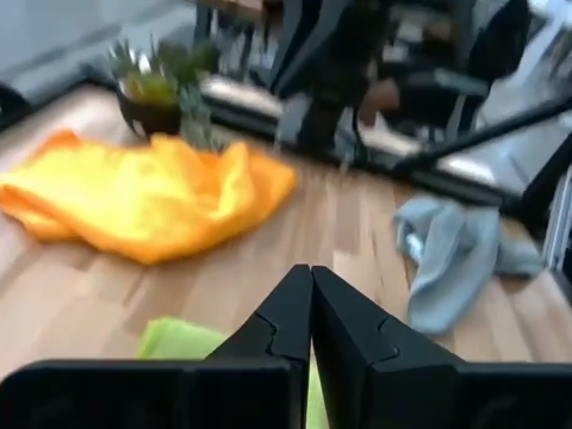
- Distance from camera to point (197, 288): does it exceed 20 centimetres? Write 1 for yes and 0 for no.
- 1
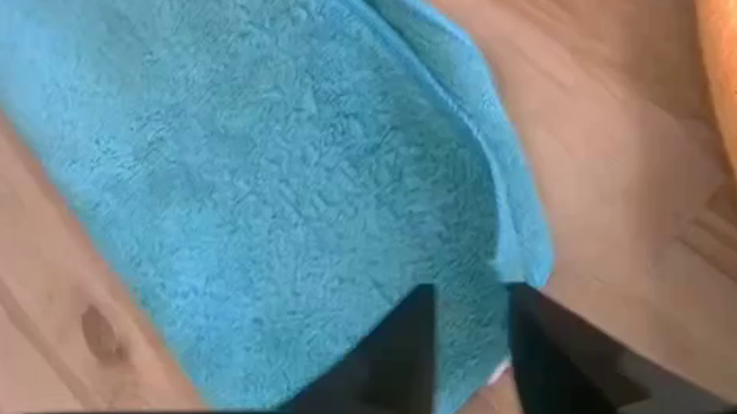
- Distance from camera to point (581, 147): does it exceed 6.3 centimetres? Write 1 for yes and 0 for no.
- 1
